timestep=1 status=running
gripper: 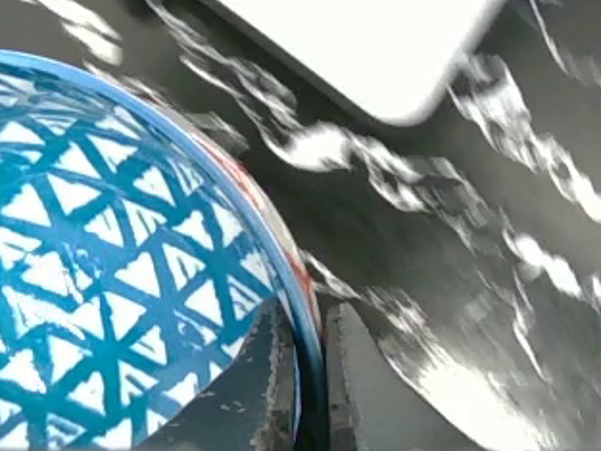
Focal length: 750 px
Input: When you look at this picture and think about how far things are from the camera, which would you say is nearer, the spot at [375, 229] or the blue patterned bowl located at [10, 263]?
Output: The blue patterned bowl located at [10, 263].
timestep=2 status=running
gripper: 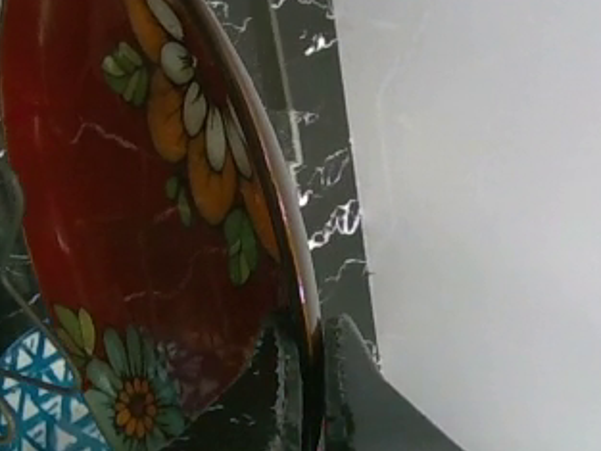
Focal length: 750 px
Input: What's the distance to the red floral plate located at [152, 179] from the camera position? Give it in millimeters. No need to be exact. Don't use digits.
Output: One hundred eighty-three millimetres.
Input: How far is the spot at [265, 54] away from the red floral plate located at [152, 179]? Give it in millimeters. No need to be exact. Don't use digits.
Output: Two hundred eighty-five millimetres.
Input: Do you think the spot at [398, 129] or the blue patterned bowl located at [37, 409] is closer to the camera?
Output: The blue patterned bowl located at [37, 409].
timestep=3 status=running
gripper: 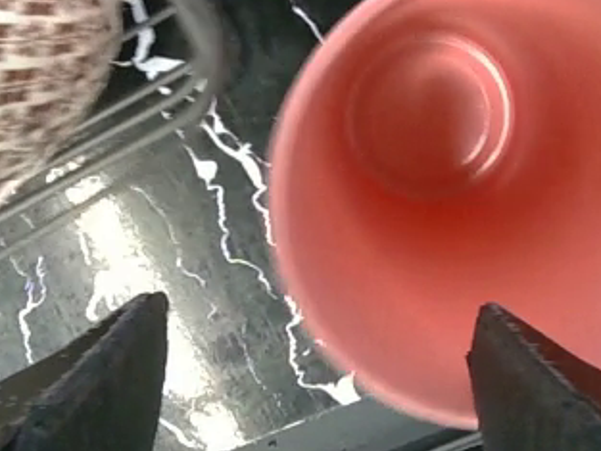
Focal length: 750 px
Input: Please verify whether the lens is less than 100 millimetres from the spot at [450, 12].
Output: No.
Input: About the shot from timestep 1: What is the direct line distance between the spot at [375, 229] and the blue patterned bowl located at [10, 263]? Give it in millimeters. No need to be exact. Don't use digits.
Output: One hundred sixty-five millimetres.
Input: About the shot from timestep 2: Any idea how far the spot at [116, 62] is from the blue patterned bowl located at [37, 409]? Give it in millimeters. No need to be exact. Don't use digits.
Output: One hundred fifty-eight millimetres.
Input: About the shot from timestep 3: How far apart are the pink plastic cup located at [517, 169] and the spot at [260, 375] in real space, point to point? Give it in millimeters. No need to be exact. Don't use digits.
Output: One hundred twenty millimetres.
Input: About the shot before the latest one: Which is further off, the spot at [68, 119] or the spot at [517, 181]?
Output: The spot at [517, 181].
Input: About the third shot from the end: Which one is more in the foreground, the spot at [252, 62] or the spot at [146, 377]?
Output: The spot at [146, 377].
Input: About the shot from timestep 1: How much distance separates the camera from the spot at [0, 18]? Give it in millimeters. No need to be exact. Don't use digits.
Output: Three hundred forty-six millimetres.
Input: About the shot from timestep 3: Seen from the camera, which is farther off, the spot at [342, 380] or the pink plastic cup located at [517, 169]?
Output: The spot at [342, 380].
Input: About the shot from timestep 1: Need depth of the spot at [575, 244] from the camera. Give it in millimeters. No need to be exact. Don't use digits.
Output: Three hundred ten millimetres.
